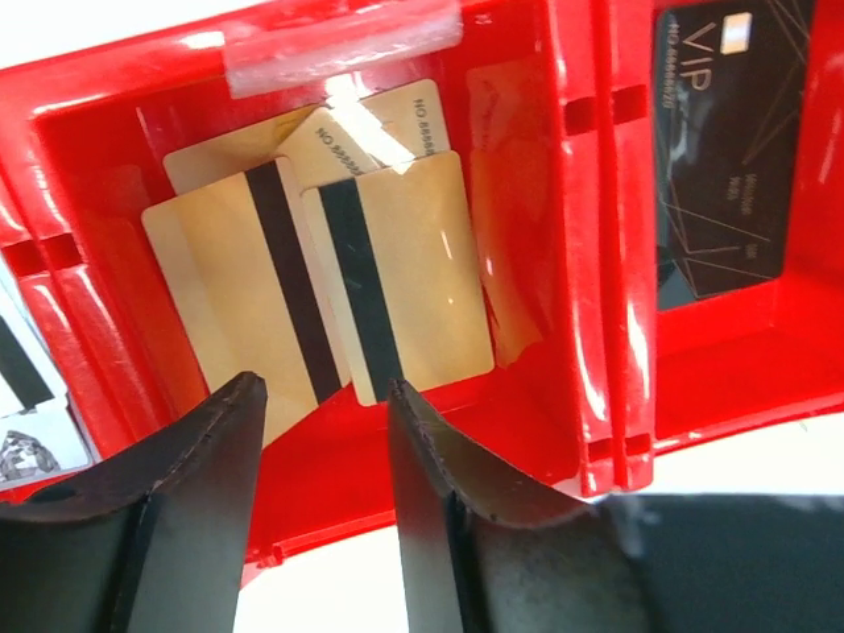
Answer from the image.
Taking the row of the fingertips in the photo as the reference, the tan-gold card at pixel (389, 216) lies above it.
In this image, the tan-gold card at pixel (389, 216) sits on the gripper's right.
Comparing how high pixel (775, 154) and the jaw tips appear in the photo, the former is higher.
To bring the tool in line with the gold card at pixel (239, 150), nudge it left.
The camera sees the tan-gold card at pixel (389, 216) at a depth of 195 millimeters.
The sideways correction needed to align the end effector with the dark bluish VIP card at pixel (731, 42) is 129 millimeters to the right.
